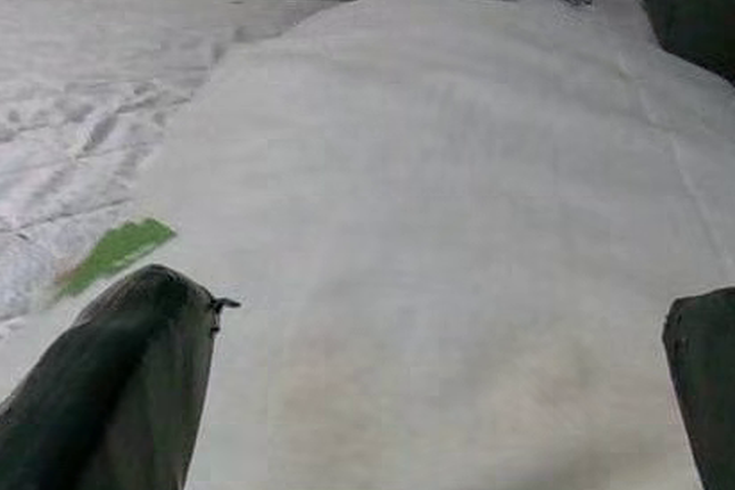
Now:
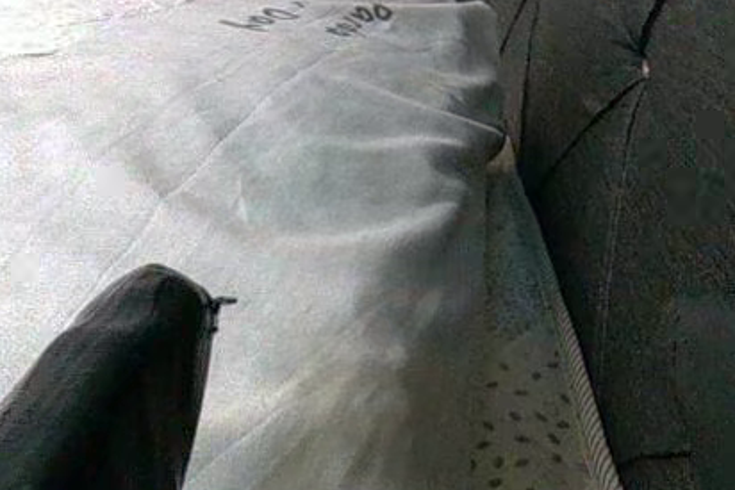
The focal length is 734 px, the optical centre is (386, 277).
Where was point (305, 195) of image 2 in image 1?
out of view
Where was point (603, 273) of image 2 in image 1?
out of view
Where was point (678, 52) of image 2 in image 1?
out of view
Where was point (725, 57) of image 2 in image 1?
out of view
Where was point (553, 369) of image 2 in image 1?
out of view
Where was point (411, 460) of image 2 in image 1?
out of view
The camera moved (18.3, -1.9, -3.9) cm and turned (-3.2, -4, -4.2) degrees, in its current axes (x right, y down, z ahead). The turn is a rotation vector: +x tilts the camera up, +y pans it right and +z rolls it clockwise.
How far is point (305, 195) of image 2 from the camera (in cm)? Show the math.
Same point in image 1: out of view, so can't triangulate
Depth ≈ 28.6 cm
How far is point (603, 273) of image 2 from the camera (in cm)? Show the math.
Same point in image 1: out of view, so can't triangulate
Depth ≈ 43.1 cm
